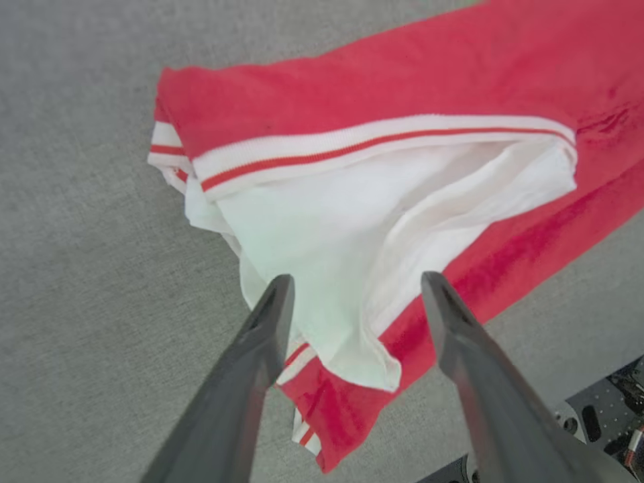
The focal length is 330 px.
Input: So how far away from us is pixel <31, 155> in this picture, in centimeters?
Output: I'd estimate 15.9 cm.
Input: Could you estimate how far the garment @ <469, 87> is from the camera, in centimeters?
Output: Looks like 15.5 cm.
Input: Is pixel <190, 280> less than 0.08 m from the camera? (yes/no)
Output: no
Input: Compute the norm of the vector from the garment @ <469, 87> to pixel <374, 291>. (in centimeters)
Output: About 11.4 cm, straight-line.
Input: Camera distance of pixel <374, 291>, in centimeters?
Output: The camera is 15.6 cm from pixel <374, 291>.
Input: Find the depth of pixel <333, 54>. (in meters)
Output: The camera is 0.148 m from pixel <333, 54>.
